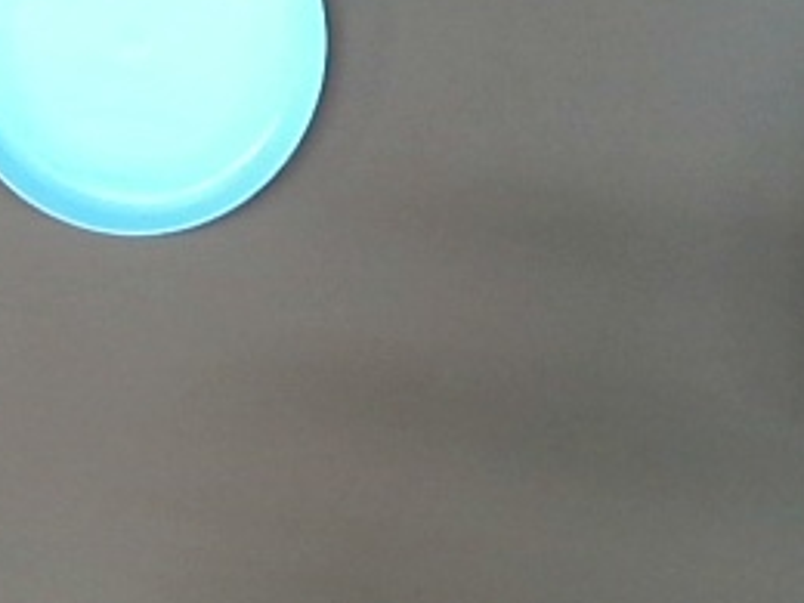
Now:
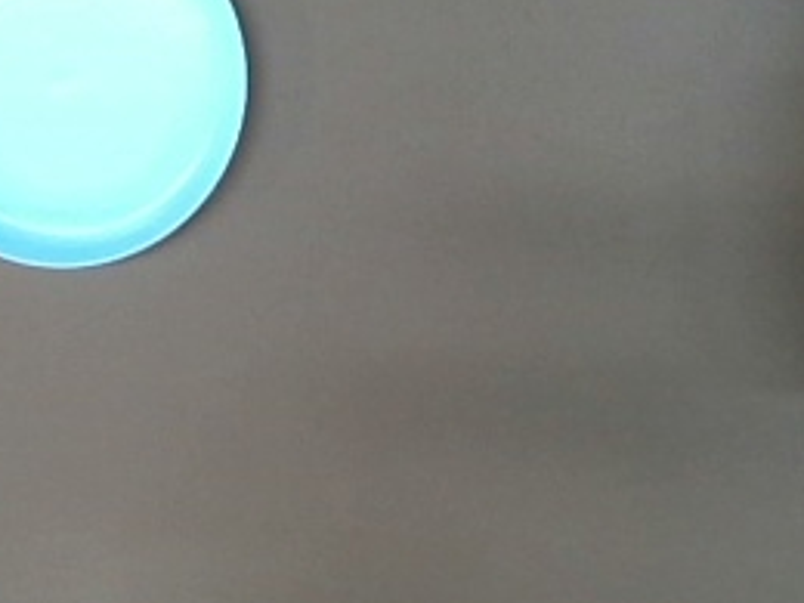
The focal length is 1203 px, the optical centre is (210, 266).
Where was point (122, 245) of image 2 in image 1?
[179, 217]
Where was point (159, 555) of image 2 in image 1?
[181, 528]
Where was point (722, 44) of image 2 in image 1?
out of view
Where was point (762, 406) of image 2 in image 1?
[798, 439]
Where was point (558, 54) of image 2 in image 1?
[639, 68]
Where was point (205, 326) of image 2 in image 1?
[253, 305]
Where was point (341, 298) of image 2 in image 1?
[393, 291]
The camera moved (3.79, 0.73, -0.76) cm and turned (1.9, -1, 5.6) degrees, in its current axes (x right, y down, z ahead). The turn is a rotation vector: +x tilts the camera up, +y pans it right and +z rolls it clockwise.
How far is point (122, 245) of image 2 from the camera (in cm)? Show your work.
In image 1: (179, 217)
Lens distortion: small
Corrected for the turn = (179, 217) rotated by (-1.9, 1, -5.6) degrees = (197, 259)
Shift in x = 197 - 122 = 75 px
Pixels from centre = 197 - 210 = -13 px
Depth = (focal length · move right - pixels from centre · move ahead) / shift = (1203 · 3.79 - (-13) · (-0.76)) / 75 = (4559.37 - 9.88) / 75 = 4549.49 / 75 = 60.7 cm
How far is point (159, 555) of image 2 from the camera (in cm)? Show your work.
In image 1: (181, 528)
Lens distortion: small
Corrected for the turn = (181, 528) rotated by (-1.9, 1, -5.6) degrees = (230, 571)
Shift in x = 230 - 159 = 71 px
Pixels from centre = 230 - 210 = 20 px
Depth = (focal length · move right - pixels from centre · move ahead) / shift = (1203 · 3.79 - 20 · (-0.76)) / 71 = (4559.37 - (-15.2)) / 71 = 4574.57 / 71 = 64.4 cm
